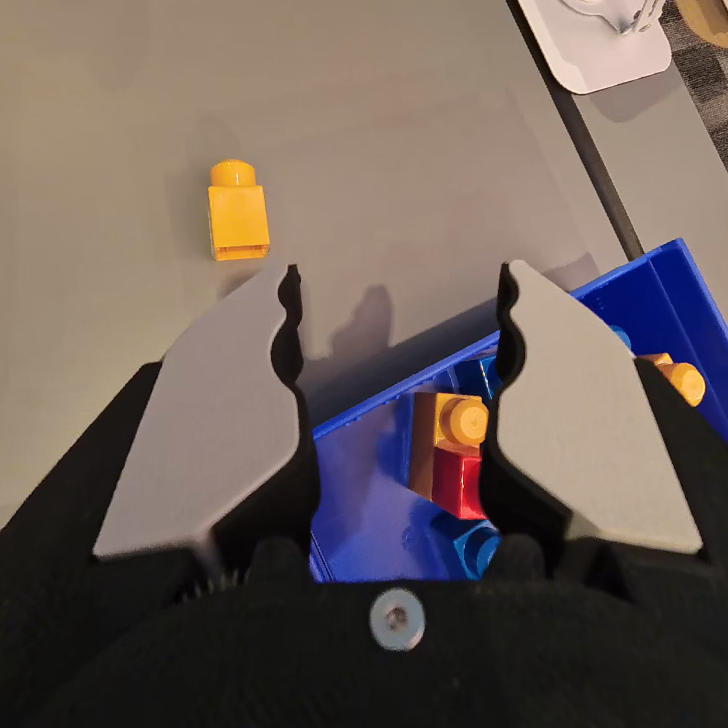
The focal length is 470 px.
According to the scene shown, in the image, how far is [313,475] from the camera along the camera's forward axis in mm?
81

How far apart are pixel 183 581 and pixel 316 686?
0.023 metres

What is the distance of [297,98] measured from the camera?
320 millimetres

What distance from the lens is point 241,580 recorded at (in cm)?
7.7

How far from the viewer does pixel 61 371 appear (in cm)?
28.2

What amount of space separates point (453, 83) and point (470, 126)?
0.128 ft

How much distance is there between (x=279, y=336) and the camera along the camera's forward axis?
100mm

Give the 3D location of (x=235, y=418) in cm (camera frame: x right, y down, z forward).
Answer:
(-2.1, 0.8, 8.4)

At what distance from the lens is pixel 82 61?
0.286 metres

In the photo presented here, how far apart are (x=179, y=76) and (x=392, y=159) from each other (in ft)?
0.506

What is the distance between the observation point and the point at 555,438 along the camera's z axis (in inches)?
2.99

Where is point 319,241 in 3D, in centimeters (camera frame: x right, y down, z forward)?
(-2.9, -8.8, 32.1)

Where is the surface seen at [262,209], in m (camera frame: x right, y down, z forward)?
(-0.060, -0.097, 0.281)

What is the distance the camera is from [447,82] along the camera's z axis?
0.352m

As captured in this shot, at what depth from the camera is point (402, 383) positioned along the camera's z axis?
224 millimetres
